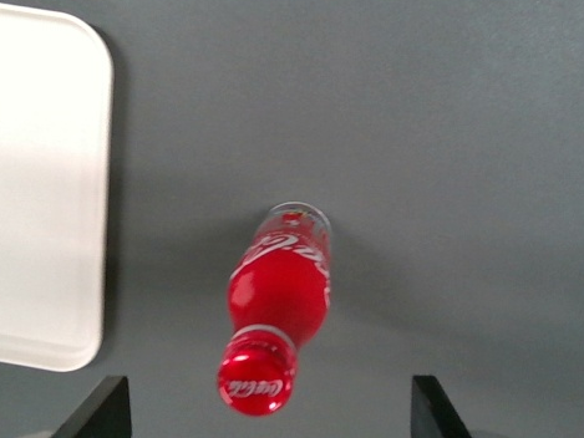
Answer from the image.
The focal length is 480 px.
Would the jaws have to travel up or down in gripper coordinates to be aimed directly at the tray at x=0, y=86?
up
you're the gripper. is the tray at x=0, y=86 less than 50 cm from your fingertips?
yes
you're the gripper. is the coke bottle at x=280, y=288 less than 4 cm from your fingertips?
no
